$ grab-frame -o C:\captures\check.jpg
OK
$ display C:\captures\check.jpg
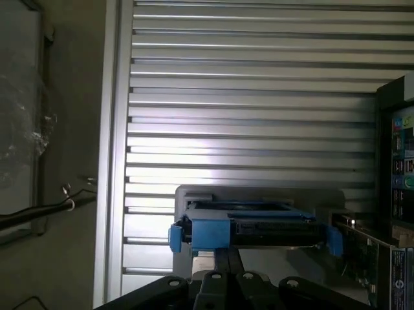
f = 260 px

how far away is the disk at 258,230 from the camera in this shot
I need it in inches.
6.9 inches.
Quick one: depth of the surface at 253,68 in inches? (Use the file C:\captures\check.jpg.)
13.2 inches.
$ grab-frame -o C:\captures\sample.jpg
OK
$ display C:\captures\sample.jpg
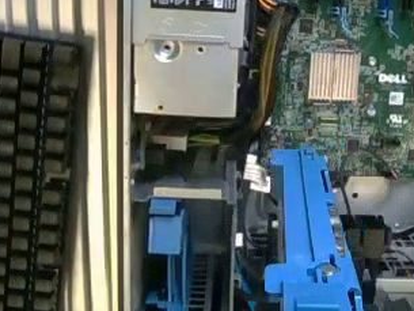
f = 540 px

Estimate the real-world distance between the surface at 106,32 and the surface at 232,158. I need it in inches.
6.7 inches.
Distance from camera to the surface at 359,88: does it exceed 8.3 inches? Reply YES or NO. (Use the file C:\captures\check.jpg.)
YES.
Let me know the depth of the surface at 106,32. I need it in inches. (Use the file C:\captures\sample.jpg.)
19.4 inches.
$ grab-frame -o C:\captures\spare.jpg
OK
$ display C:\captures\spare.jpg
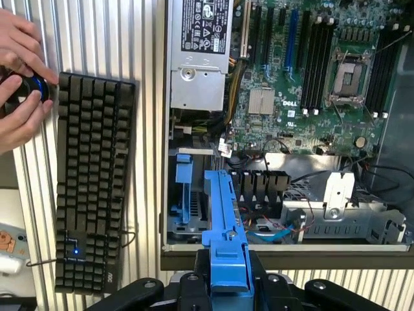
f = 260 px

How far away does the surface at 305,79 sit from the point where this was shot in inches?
17.9 inches.
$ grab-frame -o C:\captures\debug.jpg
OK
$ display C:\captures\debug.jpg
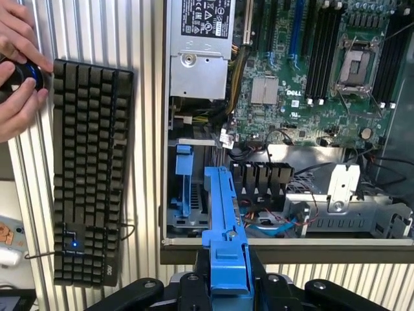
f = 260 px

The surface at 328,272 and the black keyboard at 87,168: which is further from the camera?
The surface at 328,272.
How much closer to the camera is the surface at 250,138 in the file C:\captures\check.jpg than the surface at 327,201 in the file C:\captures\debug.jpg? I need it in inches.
3.6 inches.
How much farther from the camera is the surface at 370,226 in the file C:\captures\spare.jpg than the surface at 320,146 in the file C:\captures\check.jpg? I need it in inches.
4.6 inches.
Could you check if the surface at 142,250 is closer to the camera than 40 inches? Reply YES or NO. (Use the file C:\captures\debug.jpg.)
YES.
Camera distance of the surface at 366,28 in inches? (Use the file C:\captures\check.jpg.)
13.2 inches.
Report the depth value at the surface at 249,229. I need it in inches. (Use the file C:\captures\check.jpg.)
6.9 inches.
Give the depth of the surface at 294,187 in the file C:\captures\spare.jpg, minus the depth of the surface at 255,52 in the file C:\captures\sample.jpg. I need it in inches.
3.5 inches.
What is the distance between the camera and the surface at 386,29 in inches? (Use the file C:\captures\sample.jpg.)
18.0 inches.
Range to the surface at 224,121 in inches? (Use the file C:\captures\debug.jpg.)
15.6 inches.
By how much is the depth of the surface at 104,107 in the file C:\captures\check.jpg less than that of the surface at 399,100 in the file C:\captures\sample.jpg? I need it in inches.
5.4 inches.
